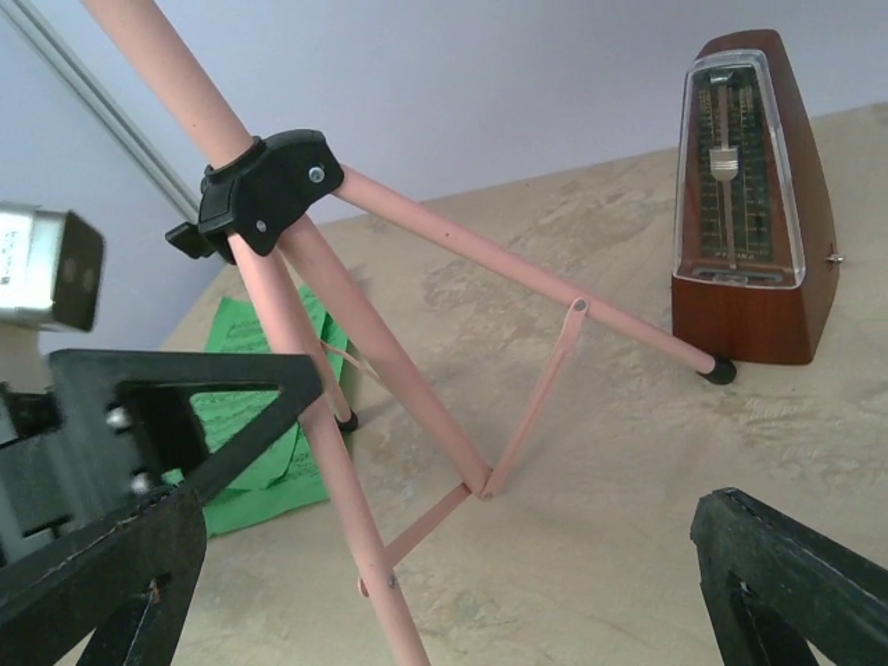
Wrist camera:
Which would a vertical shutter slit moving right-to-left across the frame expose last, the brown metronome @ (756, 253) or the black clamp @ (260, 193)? the black clamp
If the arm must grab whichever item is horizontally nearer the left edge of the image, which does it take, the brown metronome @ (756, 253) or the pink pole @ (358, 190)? the pink pole
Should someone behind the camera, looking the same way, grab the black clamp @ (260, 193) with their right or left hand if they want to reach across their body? right
